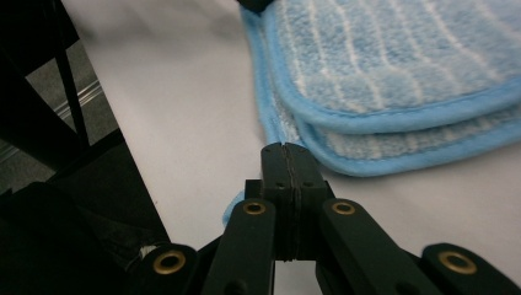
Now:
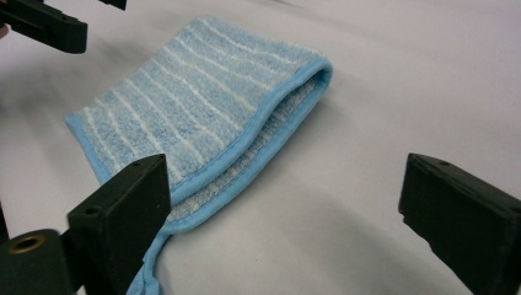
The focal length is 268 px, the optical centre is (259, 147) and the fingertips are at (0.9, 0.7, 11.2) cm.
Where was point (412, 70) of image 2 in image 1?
out of view
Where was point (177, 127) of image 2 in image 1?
[387, 46]
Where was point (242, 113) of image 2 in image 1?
[514, 59]
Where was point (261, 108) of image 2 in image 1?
out of view
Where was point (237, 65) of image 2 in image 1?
out of view
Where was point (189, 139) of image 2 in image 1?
[401, 67]
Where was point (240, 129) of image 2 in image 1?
[498, 79]
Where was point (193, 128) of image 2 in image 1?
[409, 56]
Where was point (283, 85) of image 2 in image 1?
out of view
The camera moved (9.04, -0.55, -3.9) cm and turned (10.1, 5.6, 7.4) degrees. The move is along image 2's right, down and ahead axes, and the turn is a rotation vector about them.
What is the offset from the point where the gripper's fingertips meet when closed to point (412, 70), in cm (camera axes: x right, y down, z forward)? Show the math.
In image 1: out of view, so can't triangulate
Depth by eye: about 18.2 cm
Right of the camera = (x - centre x) * depth / focal length = (412 - 259) * 18.2 / 268 = 10.4 cm
Down from the camera = (y - centre y) * depth / focal length = (70 - 147) * 18.2 / 268 = -5.2 cm
From the fingertips = (right, down, depth) - fingertips = (10.4, -5.2, 18.2) - (0.9, 0.7, 11.2) = (9.5, -5.9, 7.0) cm
Would the fingertips close on that exact spot? no
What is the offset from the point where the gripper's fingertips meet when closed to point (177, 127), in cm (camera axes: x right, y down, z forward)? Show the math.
In image 1: (387, 46)
Lens distortion: small
With the camera's turn undone = (387, 46) rotated by (-10.1, -5.6, -7.4) degrees = (341, 87)
Shift in x = 341 - 177 = 164 px
Pixels from centre = 341 - 259 = 82 px
Depth = (focal length * move right - pixels from centre * move ahead) / shift = (268 * 9.04 - 82 * (-3.9)) / 164 = (2422.72 - (-319.8)) / 164 = 2742.52 / 164 = 16.7 cm
Right of the camera = (x - centre x) * depth / focal length = (177 - 259) * 16.7 / 268 = -5.1 cm
Down from the camera = (y - centre y) * depth / focal length = (127 - 147) * 16.7 / 268 = -1.2 cm
From the fingertips = (right, down, depth) - fingertips = (-5.1, -1.2, 16.7) - (0.9, 0.7, 11.2) = (-6.0, -1.9, 5.5) cm
Would the fingertips close on that exact spot? no
